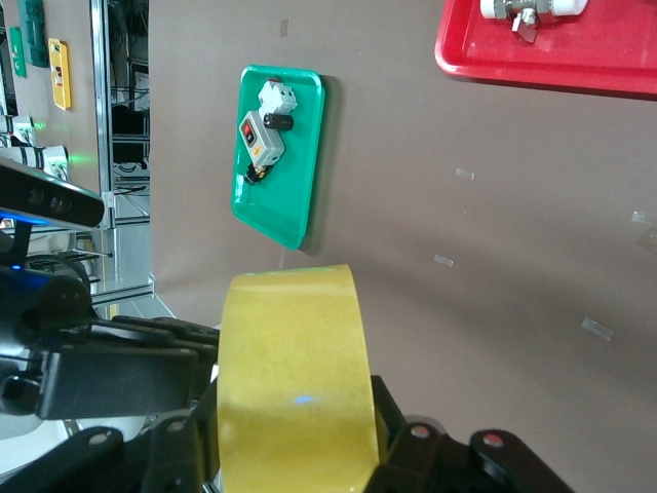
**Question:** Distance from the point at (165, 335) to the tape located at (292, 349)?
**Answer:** 11.3cm

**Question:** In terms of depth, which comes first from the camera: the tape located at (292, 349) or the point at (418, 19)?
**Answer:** the tape located at (292, 349)

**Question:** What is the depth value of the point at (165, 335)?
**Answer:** 20.7cm

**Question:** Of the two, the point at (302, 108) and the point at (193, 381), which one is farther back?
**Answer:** the point at (302, 108)

